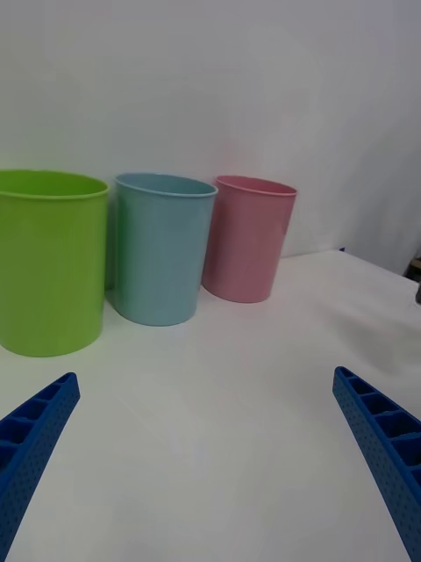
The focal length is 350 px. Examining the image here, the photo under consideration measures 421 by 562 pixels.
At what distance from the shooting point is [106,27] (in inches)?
17.93

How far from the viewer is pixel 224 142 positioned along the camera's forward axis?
653 millimetres

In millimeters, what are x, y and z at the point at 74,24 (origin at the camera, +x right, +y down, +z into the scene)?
(-172, -329, 435)

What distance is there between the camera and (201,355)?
0.506 metres

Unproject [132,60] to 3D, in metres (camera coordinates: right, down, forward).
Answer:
(-0.111, -0.321, 0.493)

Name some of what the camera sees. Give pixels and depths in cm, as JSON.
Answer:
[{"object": "pink bin", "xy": [247, 238], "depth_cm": 60.8}, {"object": "green bin", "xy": [49, 263], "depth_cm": 40.2}, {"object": "light blue bin", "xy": [160, 250], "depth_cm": 49.3}]

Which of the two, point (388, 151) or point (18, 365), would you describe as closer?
point (18, 365)

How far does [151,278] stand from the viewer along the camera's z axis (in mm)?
515

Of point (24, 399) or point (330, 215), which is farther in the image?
point (330, 215)

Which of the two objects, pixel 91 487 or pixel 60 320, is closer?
pixel 91 487

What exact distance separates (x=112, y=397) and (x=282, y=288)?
18.28 inches

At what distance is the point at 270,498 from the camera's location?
1.067ft

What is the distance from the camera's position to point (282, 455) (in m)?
0.370

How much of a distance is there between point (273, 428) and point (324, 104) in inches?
27.57

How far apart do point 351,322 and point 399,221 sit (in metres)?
0.802

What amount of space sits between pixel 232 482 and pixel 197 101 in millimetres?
563

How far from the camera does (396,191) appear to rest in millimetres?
1133

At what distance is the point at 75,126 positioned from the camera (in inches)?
19.37
